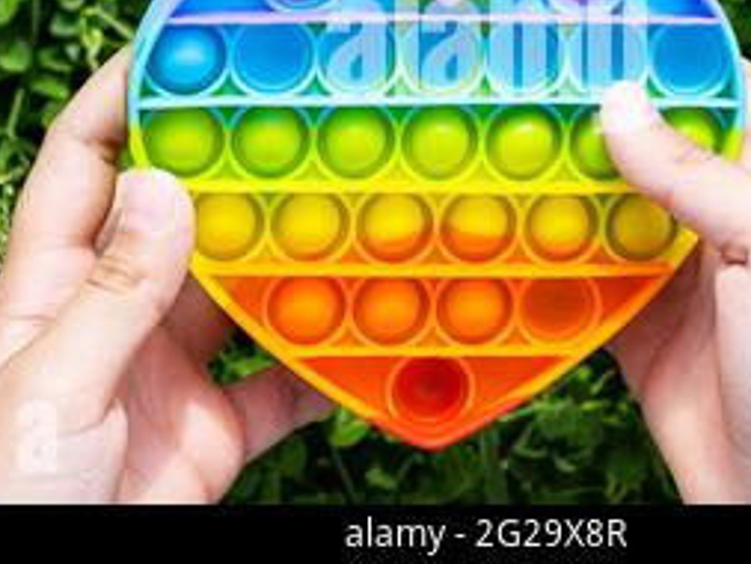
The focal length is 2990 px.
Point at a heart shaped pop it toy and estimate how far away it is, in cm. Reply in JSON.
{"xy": [422, 149], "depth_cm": 65.8}
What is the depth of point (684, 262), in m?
0.680
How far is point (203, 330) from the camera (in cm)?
69.0
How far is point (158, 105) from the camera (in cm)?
64.6
